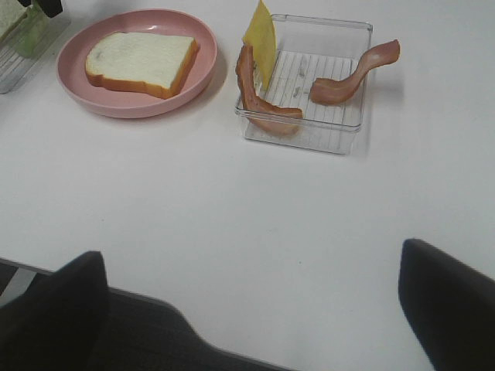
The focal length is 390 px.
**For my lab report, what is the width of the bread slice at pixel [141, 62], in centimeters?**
13.1 cm wide.

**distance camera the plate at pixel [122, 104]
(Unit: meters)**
That's 0.472 m.

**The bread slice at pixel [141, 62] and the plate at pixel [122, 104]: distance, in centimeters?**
About 6.1 cm apart.

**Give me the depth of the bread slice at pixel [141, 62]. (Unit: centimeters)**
It's about 48.7 cm away.

